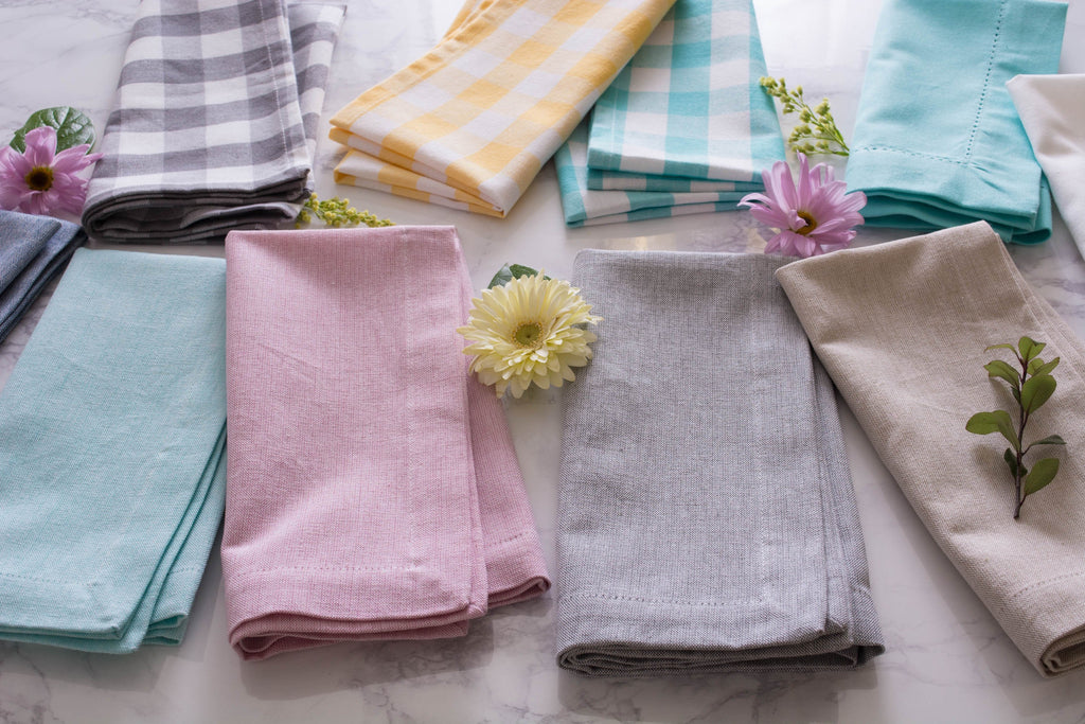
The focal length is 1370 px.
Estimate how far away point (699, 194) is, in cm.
78.6
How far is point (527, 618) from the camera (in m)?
0.635
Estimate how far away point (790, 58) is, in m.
0.877
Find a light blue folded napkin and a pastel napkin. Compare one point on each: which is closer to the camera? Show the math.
Light blue folded napkin: pixel (623, 200), depth ≈ 78.0 cm
Pastel napkin: pixel (362, 445), depth ≈ 65.7 cm
Depths: 65.7 < 78.0
Closer to the camera: pastel napkin
